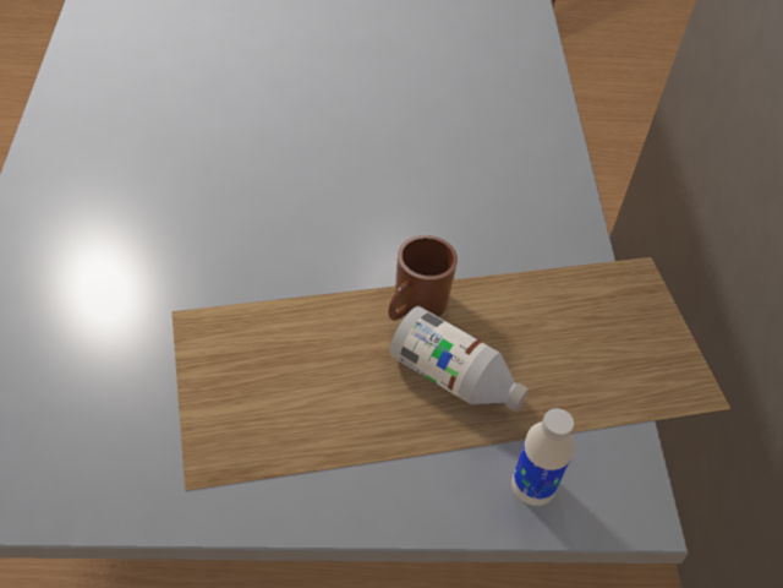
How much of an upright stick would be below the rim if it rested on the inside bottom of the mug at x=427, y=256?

7.8 centimetres.

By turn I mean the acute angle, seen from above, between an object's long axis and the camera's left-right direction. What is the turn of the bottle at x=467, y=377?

35°.

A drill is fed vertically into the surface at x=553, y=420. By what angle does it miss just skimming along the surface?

89°.

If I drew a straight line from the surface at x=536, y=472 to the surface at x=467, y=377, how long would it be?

13.8 centimetres.

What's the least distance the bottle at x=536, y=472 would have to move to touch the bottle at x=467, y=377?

5.3 centimetres.

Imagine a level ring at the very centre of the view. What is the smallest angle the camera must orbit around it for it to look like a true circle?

41°.

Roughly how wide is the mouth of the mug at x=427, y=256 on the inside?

6.3 centimetres.

